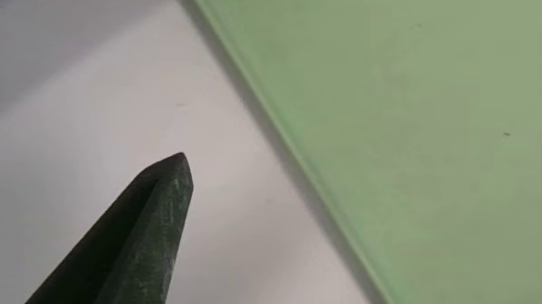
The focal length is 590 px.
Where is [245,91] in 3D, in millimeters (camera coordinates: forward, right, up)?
(281, -11, 28)

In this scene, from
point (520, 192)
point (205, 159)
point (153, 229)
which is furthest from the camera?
point (205, 159)

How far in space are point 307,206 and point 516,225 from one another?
0.315 ft

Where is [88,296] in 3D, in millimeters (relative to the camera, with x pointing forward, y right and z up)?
(88, -26, -21)

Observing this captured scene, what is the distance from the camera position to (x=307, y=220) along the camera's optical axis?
10.60 inches

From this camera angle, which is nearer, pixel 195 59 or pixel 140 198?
pixel 140 198

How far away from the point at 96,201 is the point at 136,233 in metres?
0.193

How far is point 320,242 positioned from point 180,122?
0.085 m

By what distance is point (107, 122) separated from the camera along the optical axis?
28.7cm

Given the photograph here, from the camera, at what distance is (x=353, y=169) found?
0.875ft

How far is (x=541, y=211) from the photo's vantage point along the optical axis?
0.827 ft

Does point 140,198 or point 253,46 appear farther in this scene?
point 253,46

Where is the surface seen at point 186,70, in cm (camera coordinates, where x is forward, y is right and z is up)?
(28.6, -3.8, 3.7)

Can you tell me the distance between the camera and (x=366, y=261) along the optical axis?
0.257 metres

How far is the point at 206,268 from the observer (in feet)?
0.894

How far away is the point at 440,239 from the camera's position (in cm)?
25.7

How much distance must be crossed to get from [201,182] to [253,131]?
0.034 meters

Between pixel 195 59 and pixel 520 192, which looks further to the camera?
pixel 195 59

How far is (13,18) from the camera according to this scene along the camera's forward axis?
30.0cm

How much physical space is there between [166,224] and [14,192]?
201mm

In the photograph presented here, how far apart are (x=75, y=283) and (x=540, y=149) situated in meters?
0.226

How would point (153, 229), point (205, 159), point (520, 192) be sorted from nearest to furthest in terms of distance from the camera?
point (153, 229) < point (520, 192) < point (205, 159)

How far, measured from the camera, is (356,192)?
0.265 meters
